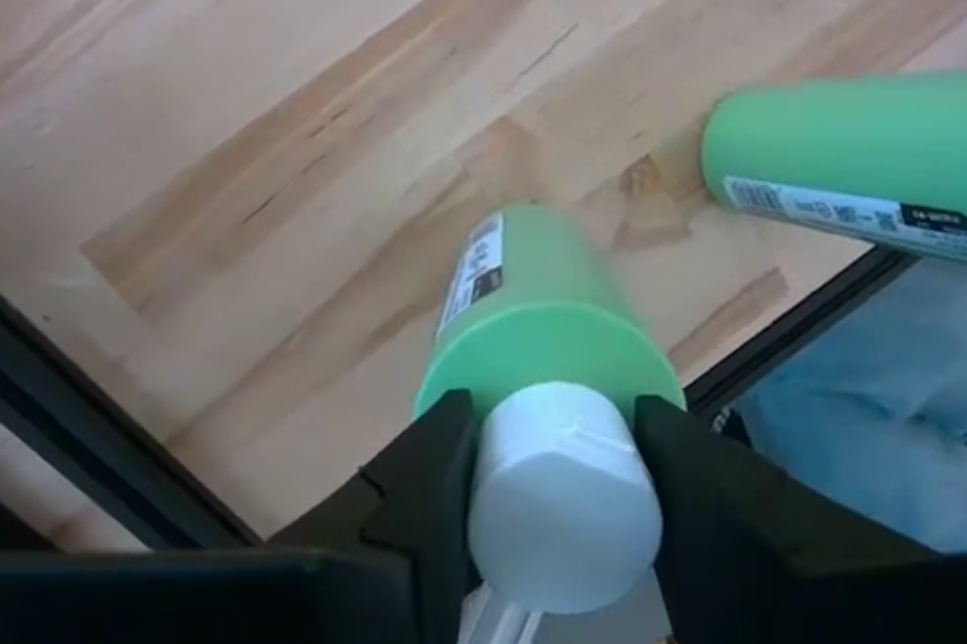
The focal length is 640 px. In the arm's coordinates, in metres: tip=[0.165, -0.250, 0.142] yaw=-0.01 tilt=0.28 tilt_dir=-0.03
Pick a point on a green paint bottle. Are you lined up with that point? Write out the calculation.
Green paint bottle: at (538, 323)
Spot straight below the gripper: (553, 420)
Error right in the image ~ -0.002 m
Error up in the image ~ 0.017 m
Image right, in the arm's axes = (cos(yaw), sin(yaw)) = (cos(-0.01), sin(-0.01)) = (1.000, -0.010)
Image up, in the arm's axes = (-sin(yaw), cos(yaw)) = (0.010, 1.000)
Move = error right * image right + error up * image up = -0.002 * (1.000, -0.010) + 0.017 * (0.010, 1.000) = (-0.002, 0.017) m
Target = tip + move = (0.165, -0.250) + (-0.002, 0.017) = (0.163, -0.233) m
Distance to move = sqrt((-0.002)**2 + 0.017**2) = 0.017 m
Lined up (within 0.02 m)? 0.017 < 0.02, so yes
